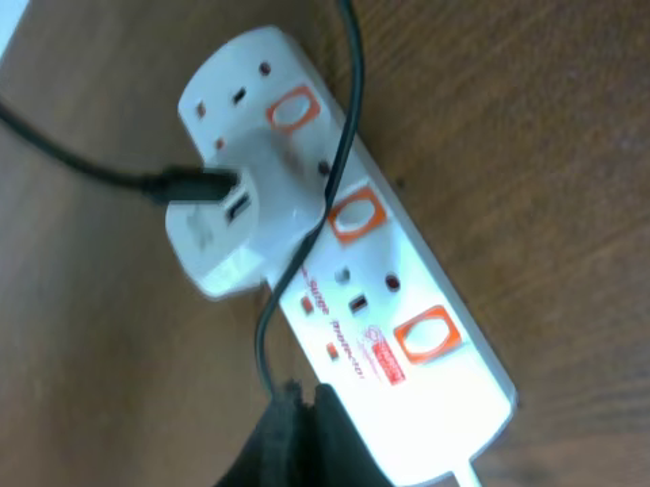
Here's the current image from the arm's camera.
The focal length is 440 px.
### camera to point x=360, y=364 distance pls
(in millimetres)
181 mm

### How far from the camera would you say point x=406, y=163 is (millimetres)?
194 mm

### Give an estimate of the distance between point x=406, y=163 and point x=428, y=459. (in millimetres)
121 mm

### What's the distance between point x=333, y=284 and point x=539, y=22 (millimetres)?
128 mm

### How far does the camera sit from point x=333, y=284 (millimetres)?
185 mm

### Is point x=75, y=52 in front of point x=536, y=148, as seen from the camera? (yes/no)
No

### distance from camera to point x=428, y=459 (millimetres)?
170 mm

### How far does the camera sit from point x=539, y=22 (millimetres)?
167 mm

